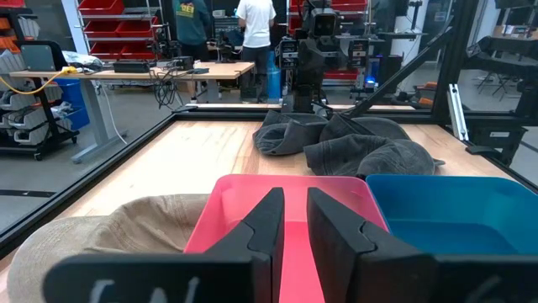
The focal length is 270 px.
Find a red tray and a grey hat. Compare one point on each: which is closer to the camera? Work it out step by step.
Red tray: pixel (135, 29), depth ≈ 491.3 cm
Grey hat: pixel (406, 155), depth ≈ 39.9 cm
Comparison: 39.9 < 491.3
Closer: grey hat
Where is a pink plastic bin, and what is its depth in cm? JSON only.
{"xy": [239, 190], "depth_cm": 36.5}
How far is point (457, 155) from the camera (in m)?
0.575
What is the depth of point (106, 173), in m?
0.505
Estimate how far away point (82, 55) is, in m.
2.923
